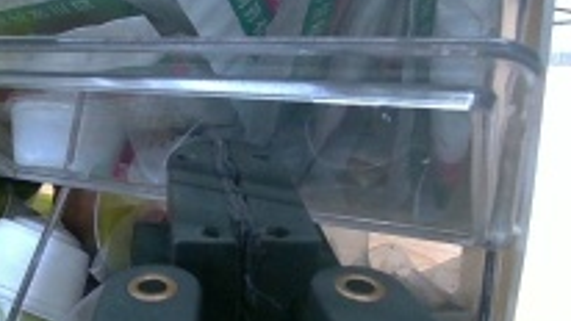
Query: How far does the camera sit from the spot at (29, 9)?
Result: About 9.9 centimetres
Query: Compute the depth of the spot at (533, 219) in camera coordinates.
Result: About 33.7 centimetres
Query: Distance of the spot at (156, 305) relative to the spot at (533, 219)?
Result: About 30.2 centimetres
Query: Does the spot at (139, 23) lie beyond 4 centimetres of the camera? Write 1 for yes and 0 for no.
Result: 1
